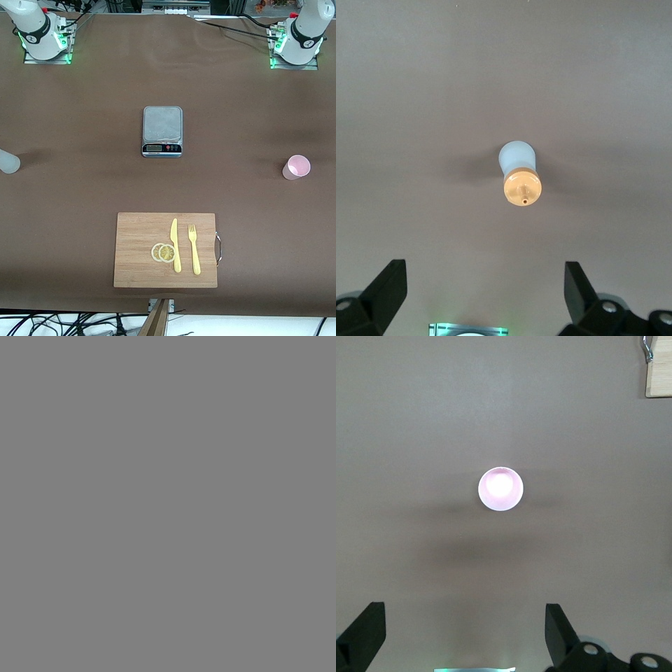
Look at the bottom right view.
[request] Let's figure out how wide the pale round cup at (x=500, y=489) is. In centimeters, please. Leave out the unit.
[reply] 8.0
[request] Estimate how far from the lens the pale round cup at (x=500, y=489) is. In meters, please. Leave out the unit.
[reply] 0.515
